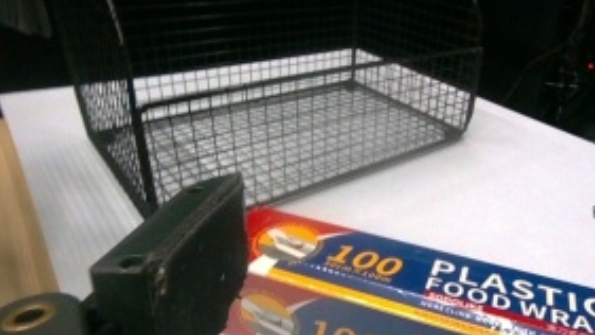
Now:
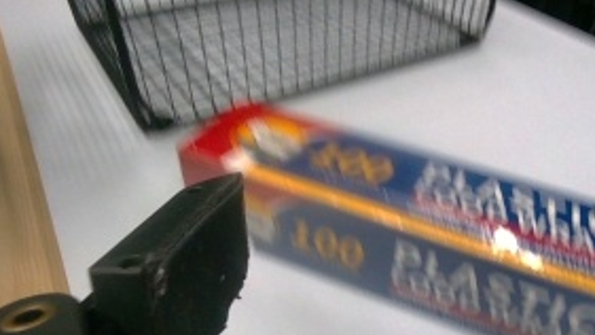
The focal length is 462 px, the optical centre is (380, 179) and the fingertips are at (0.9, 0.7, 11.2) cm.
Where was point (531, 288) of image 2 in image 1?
out of view
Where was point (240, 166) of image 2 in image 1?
[260, 265]
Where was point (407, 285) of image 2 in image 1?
out of view
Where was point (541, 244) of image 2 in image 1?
[544, 329]
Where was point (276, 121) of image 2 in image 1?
[291, 226]
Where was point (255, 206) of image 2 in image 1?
[274, 307]
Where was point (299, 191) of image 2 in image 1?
[316, 287]
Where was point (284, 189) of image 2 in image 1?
[302, 287]
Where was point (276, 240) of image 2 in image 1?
out of view
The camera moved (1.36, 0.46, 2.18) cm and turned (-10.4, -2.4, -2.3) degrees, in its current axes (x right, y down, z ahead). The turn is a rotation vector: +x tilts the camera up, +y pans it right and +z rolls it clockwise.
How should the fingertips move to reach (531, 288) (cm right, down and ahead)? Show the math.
Match in image 1: out of view, so can't triangulate
Estimated depth ≈ 18.0 cm
Right of the camera = (x - centre x) · depth / focal length = (531 - 380) · 18.0 / 462 = 5.9 cm
Down from the camera = (y - centre y) · depth / focal length = (288 - 179) · 18.0 / 462 = 4.2 cm
From the fingertips = (right, down, depth) - fingertips = (5.9, 4.2, 18.0) - (0.9, 0.7, 11.2) = (5.0, 3.5, 6.8) cm
If I closed now, would that point be between the fingertips? no
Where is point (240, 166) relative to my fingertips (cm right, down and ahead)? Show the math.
Match in image 1: (260, 265)
Lens distortion: small
With the camera's turn undone = (260, 265) rotated by (10.4, 2.4, 2.3) degrees = (281, 175)
Disparity in x = 281 - 240 = 41 px
Pixels from centre = 281 - 380 = -99 px
Depth = (focal length · move right - pixels from centre · move ahead) / disparity = (462 · 1.36 - (-99) · 2.18) / 41 = (628.32 - (-215.82)) / 41 = 844.14 / 41 = 20.6 cm
Right of the camera = (x - centre x) · depth / focal length = (240 - 380) · 20.6 / 462 = -6.2 cm
Down from the camera = (y - centre y) · depth / focal length = (166 - 179) · 20.6 / 462 = -0.6 cm
From the fingertips = (right, down, depth) - fingertips = (-6.2, -0.6, 20.6) - (0.9, 0.7, 11.2) = (-7.1, -1.3, 9.4) cm
If I closed now, would that point be between the fingertips? no
